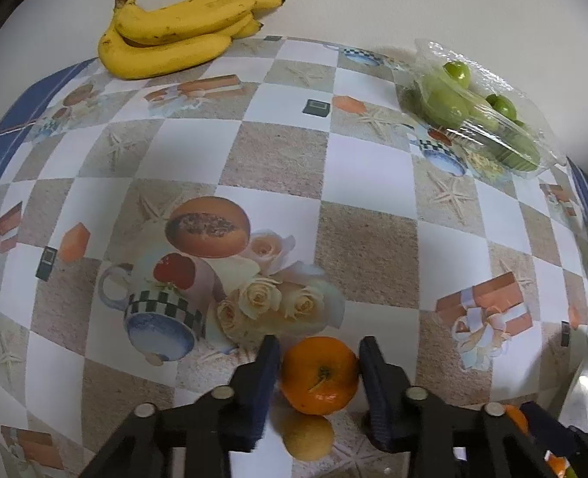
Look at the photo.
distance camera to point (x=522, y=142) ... 173 millimeters
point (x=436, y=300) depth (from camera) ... 146 millimeters
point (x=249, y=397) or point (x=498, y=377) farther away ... Point (x=498, y=377)
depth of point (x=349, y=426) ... 113 millimeters
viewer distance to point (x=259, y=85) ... 215 millimeters
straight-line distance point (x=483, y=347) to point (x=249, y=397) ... 156 millimeters
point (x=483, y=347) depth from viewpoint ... 134 millimeters
